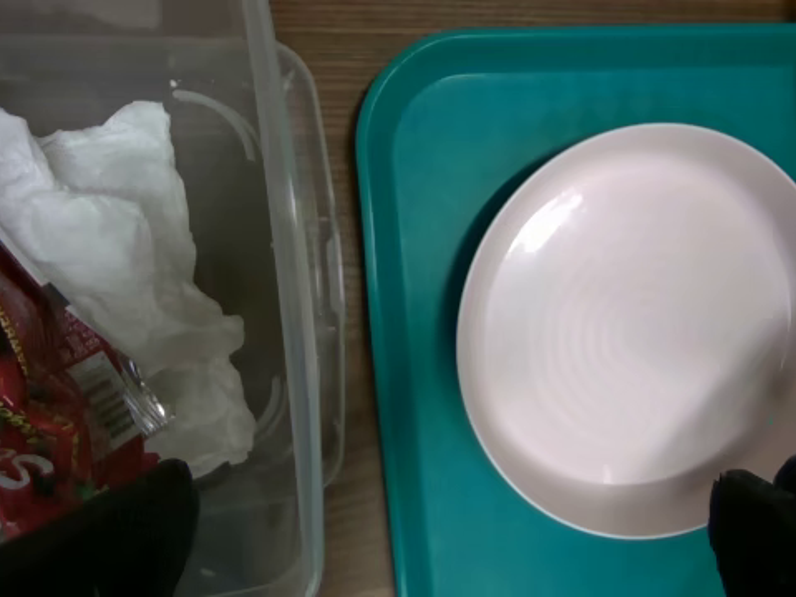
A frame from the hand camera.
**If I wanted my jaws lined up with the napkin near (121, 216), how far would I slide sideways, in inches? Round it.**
left by 5in

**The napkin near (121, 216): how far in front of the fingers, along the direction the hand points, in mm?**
roughly 108mm

